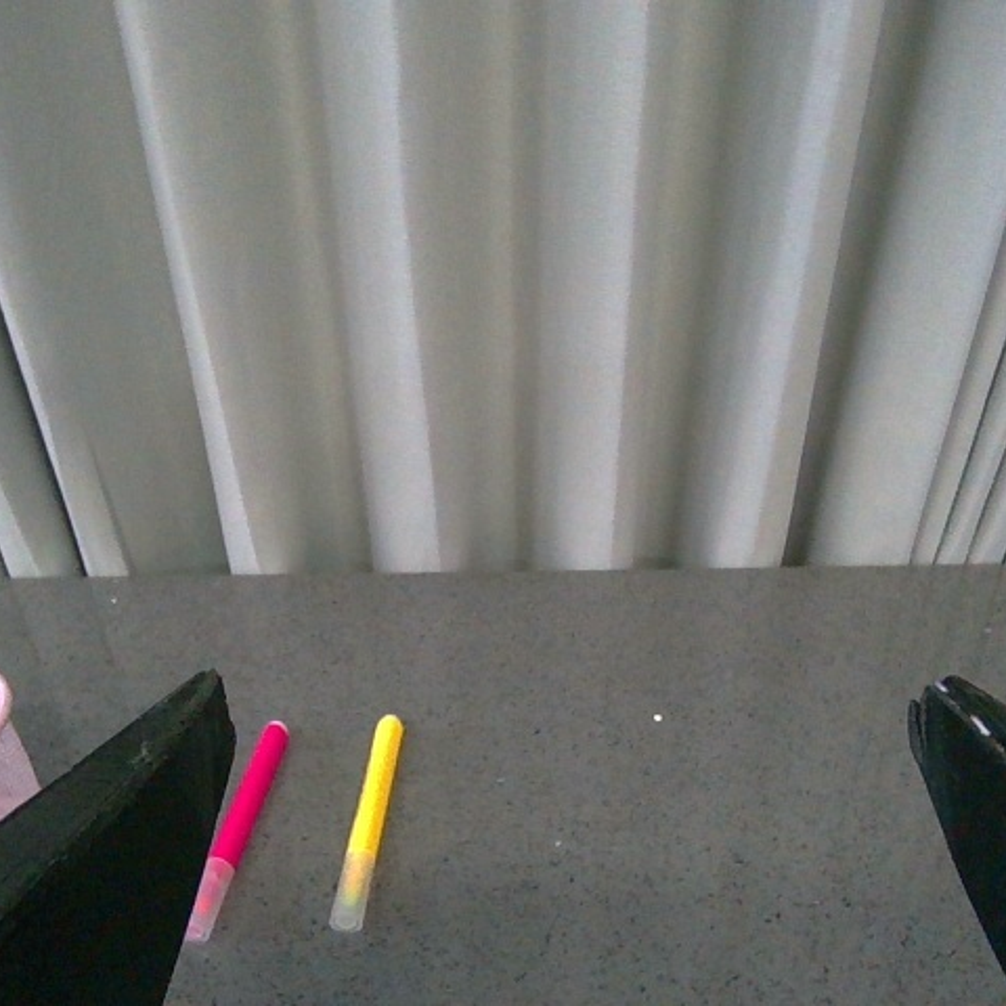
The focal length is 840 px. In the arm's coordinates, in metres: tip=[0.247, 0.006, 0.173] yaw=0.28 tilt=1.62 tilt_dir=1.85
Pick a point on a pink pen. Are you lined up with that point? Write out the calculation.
Pink pen: pixel (231, 839)
Spot straight below the gripper: below the image
Gap right in the image: about -0.149 m
Gap up in the image: about 0.221 m
Image right, in the arm's axes = (cos(yaw), sin(yaw)) = (cos(0.28), sin(0.28)) = (0.961, 0.276)
Image up, in the arm's axes = (-sin(yaw), cos(yaw)) = (-0.276, 0.961)
Move = gap right * image right + gap up * image up = -0.149 * (0.961, 0.276) + 0.221 * (-0.276, 0.961) = (-0.204, 0.171) m
Target = tip + move = (0.247, 0.006) + (-0.204, 0.171) = (0.043, 0.177) m
Length of the move = sqrt((-0.204)^2 + 0.171^2) = 0.266 m
Lined up (within 0.02 m)? 0.266 >= 0.02, so no
